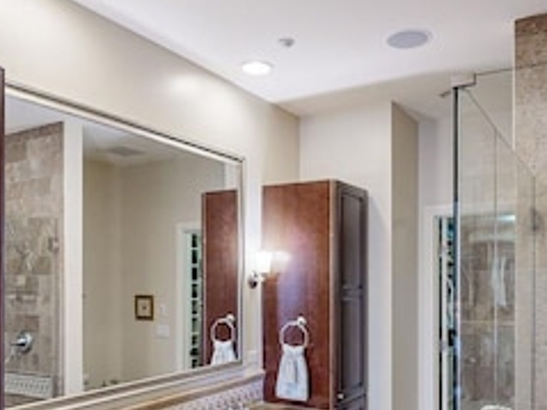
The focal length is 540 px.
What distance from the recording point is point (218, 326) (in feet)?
10.3

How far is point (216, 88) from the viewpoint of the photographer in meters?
3.27

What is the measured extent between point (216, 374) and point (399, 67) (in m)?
2.03

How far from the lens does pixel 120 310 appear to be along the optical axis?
8.51 ft

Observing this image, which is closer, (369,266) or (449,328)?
(449,328)

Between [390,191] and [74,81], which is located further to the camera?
[390,191]

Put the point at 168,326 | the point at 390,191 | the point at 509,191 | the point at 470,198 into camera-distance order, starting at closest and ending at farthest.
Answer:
the point at 470,198
the point at 509,191
the point at 168,326
the point at 390,191

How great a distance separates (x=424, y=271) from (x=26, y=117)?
2781 mm

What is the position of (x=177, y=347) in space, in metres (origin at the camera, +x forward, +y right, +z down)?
(2.85, -0.50, 0.77)

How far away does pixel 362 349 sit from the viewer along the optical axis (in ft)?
11.5

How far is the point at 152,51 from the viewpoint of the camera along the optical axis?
287cm

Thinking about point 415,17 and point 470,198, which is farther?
point 415,17

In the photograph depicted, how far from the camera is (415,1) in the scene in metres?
2.38

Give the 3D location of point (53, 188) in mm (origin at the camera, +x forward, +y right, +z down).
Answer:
(2385, -907, -45)

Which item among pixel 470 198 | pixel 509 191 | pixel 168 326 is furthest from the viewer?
pixel 168 326

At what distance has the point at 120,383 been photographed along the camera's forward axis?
2.50m

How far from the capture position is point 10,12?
2.26 m

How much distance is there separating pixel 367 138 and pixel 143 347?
202cm

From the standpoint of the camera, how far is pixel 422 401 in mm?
3799

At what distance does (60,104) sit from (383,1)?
1.42 m

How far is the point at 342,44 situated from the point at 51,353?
198cm

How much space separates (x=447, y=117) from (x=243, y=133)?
1551 mm

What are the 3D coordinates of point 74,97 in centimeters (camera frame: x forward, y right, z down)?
(247, -83, -43)
